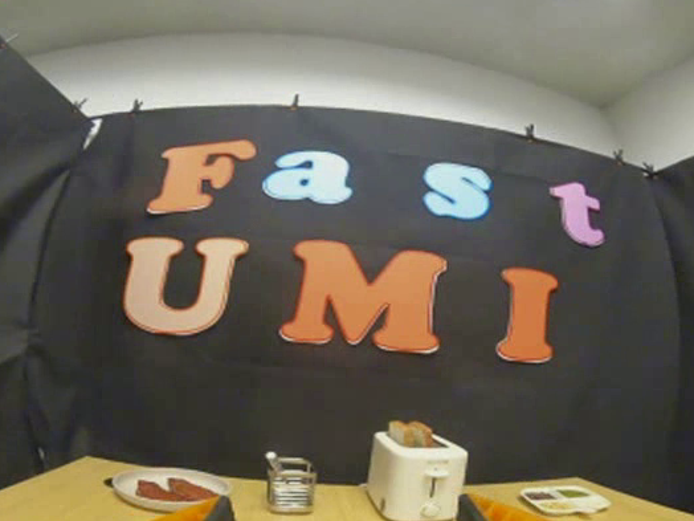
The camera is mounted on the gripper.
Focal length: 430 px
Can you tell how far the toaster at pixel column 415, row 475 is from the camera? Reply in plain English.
The toaster at pixel column 415, row 475 sits about 58.6 centimetres away.
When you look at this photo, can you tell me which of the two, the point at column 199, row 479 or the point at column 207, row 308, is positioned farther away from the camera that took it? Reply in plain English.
Looks like the point at column 207, row 308.
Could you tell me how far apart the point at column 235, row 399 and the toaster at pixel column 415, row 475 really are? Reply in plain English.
About 50.4 centimetres apart.
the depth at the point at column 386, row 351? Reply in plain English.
Estimated at 97.7 centimetres.
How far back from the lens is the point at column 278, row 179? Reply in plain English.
111.9 centimetres from the camera.
